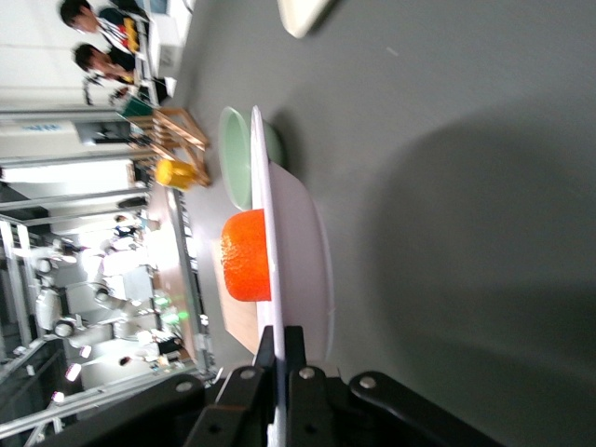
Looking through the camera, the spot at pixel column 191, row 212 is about 1.210 m away.
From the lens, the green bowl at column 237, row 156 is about 0.531 m away.
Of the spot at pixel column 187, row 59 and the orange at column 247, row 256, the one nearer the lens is the orange at column 247, row 256.
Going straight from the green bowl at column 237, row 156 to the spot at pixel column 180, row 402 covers 0.456 m.
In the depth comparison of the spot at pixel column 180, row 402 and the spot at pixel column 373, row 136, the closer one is the spot at pixel column 180, row 402.
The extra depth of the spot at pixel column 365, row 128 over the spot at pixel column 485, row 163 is 0.098 m.
